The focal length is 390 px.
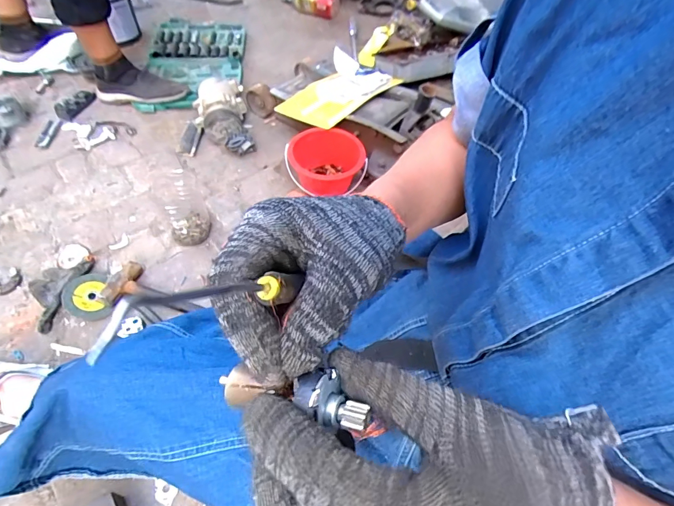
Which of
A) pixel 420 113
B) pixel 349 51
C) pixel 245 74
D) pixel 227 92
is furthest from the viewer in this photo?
pixel 349 51

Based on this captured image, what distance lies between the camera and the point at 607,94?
0.583 feet

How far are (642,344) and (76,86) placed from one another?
1.41m

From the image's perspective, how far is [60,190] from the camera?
949 mm

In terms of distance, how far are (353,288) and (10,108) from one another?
1254 millimetres

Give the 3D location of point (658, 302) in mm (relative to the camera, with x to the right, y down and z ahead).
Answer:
(145, 22, 177)

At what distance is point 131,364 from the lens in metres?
0.37

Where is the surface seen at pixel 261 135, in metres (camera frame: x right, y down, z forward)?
(-0.212, -0.331, 1.106)

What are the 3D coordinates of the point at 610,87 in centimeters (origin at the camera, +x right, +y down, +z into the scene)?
(12.4, -7.5, 17.8)

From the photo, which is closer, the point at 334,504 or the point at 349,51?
the point at 334,504

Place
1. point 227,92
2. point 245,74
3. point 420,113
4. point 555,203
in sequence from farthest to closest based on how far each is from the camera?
point 245,74 → point 227,92 → point 420,113 → point 555,203

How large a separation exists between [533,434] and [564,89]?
16.7 cm

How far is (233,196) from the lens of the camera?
3.239 ft

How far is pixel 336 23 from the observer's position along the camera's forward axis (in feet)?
5.18

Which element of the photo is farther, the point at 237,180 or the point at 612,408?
the point at 237,180

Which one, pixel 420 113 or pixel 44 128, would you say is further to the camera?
pixel 44 128

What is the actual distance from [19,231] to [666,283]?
3.634 ft

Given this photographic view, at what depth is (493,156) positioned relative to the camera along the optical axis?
287mm

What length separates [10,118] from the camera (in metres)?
1.00

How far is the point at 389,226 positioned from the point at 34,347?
0.81 metres

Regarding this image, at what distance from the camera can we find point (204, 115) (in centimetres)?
104.3

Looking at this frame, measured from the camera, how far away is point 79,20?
95.6 cm

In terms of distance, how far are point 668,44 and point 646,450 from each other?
170mm
